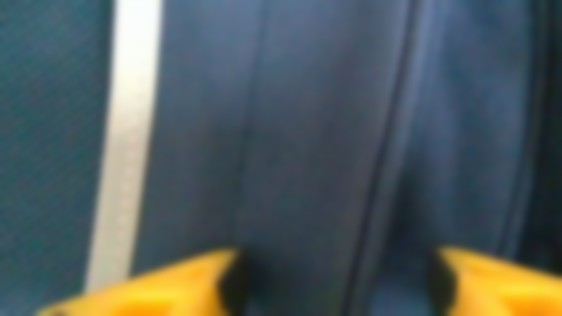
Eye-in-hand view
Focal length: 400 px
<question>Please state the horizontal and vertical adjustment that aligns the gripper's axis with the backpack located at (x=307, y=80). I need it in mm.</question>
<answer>left 7 / up 41</answer>
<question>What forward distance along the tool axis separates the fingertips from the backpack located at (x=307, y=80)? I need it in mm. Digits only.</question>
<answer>14</answer>
